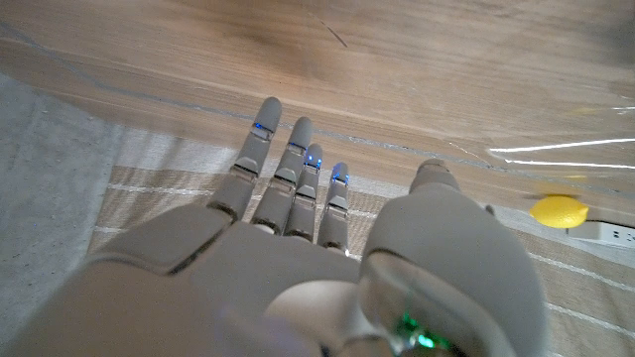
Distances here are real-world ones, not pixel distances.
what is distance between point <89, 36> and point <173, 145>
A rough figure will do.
42 centimeters
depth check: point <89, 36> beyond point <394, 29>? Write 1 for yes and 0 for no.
1
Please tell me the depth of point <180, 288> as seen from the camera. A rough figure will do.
5 centimeters
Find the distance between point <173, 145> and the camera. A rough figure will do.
61 centimeters
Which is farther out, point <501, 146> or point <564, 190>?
point <564, 190>
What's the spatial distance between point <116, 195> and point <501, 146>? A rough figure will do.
82 centimeters
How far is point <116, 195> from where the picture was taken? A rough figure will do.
58 centimeters
